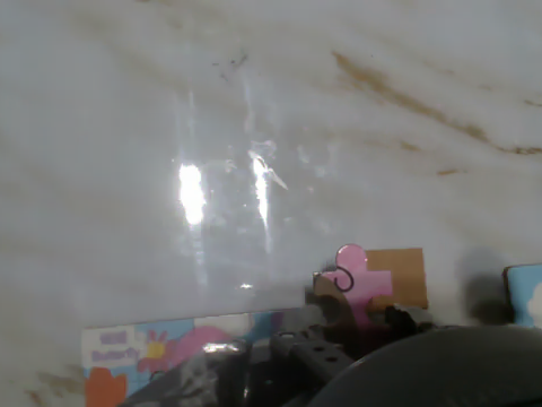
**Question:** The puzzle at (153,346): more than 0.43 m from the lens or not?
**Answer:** Nope.

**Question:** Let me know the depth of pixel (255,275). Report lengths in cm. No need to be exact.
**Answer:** 27

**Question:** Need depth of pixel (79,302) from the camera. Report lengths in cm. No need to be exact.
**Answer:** 26

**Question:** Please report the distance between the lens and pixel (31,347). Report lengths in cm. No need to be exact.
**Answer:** 26

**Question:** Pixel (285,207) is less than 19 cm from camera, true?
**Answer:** Nope.

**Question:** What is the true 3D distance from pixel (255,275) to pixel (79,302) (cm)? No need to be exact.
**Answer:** 9

